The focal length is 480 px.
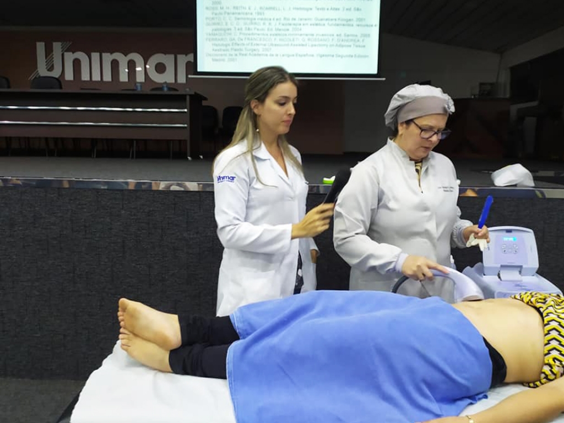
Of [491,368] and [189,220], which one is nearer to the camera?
[491,368]

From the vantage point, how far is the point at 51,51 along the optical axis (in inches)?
319

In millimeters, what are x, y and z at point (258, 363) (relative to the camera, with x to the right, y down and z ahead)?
(-55, 356, 1117)

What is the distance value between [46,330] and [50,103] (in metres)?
3.90

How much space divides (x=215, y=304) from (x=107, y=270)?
1.73 feet

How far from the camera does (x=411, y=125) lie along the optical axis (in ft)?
4.96

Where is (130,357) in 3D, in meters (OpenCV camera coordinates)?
(-0.40, 0.38, 1.25)

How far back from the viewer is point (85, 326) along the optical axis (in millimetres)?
2270

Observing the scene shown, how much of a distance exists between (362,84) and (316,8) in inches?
171

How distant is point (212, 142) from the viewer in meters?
7.45

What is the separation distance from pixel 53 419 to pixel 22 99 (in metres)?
4.52

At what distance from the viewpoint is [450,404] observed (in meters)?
1.10

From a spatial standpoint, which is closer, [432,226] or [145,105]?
[432,226]

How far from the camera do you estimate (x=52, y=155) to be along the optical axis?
6625 mm

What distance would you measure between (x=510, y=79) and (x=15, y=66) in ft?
28.5

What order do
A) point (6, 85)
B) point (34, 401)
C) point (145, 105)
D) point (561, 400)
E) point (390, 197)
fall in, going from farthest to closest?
point (6, 85) > point (145, 105) > point (34, 401) > point (390, 197) > point (561, 400)

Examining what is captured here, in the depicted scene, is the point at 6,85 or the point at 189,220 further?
the point at 6,85

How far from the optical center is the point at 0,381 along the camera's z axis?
2.26 metres

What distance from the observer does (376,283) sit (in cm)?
161

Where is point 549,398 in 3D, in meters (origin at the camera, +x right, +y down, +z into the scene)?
(0.58, 0.41, 1.03)

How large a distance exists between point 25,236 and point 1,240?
0.11m

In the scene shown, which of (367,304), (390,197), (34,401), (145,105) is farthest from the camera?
(145,105)

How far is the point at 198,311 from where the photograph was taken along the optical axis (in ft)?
7.52
